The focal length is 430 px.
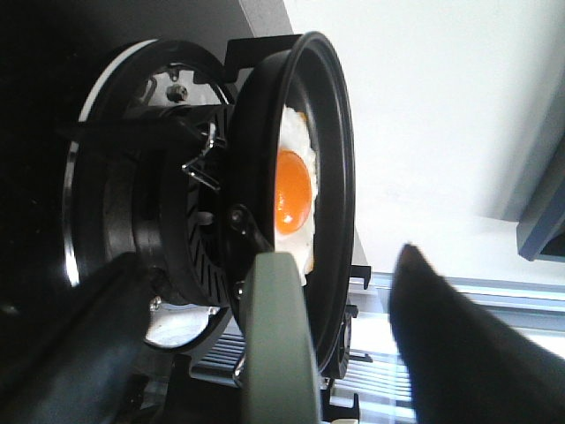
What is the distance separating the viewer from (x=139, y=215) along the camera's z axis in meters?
0.194

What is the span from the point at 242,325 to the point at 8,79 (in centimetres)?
11.6

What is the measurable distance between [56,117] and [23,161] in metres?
0.022

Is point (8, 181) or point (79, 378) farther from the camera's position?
point (8, 181)

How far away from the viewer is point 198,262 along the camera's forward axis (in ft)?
0.670

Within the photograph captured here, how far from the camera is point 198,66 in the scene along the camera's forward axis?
0.795ft

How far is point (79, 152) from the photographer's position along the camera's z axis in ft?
0.553

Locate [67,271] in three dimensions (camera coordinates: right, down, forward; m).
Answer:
(-0.083, 0.030, 0.169)

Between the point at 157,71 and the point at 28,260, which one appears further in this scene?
the point at 157,71

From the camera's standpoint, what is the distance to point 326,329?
0.255 m

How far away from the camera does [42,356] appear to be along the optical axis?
6.8 cm

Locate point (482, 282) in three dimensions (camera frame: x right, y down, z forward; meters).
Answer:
(0.537, 0.237, 1.182)

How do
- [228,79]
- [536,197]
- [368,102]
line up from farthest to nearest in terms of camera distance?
[536,197] → [368,102] → [228,79]

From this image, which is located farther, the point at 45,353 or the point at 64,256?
the point at 64,256

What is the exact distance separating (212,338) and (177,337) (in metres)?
0.039

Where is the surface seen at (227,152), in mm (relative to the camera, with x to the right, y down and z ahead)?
(-22, -17, 172)

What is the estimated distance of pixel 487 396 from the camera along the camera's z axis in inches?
2.94

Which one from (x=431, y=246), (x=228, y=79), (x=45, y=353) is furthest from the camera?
(x=431, y=246)

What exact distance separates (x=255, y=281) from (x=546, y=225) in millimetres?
708

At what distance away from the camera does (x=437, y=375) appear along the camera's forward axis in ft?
0.292

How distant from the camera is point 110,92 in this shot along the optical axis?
177mm

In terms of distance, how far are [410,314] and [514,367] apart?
3.2 centimetres

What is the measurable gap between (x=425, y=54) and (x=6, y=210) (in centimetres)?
43.1
